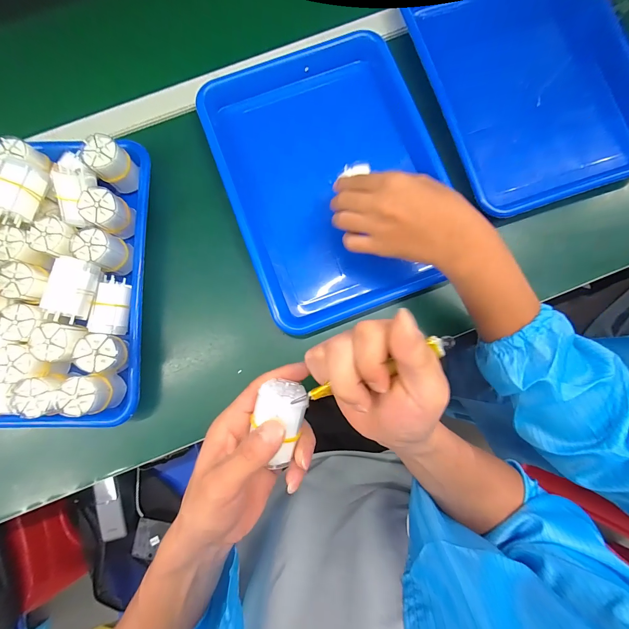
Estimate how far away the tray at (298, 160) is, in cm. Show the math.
Opposite edges: (288, 55), (381, 305)
Actual size ≈ 33.3 cm
Size in the image = √((381 - 288)² + (305 - 55)²) = 267 px
Focal length ≈ 310 px
Distance = focal length × actual size / size in the image = 310 × 33.3 / 267 = 38.7 cm
